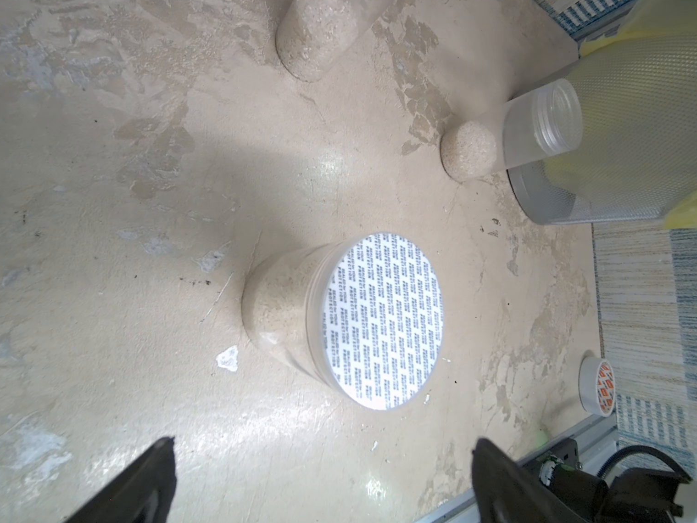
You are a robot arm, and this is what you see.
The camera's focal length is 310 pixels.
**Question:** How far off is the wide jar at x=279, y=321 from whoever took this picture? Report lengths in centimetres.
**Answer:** 17.4 cm

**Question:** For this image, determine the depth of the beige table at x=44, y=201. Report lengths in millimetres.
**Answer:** 163 mm

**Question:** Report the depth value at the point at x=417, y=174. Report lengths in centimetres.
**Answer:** 33.6 cm

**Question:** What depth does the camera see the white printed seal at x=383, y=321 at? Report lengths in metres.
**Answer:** 0.153 m

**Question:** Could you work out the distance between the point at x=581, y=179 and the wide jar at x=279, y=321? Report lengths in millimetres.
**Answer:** 427 mm

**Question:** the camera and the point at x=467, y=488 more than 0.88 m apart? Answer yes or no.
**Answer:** no

